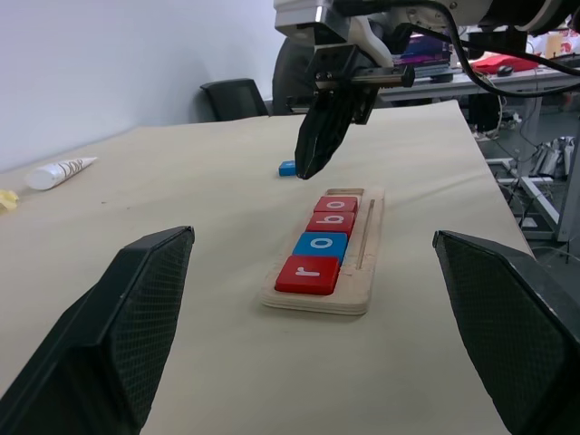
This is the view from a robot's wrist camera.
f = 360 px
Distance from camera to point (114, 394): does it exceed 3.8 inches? no
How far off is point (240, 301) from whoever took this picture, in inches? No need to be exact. 8 inches
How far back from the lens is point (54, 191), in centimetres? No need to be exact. 49 centimetres
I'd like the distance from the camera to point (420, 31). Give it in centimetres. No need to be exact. 29 centimetres
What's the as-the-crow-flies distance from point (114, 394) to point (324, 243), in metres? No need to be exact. 0.18 metres
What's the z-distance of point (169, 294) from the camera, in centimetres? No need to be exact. 8 centimetres
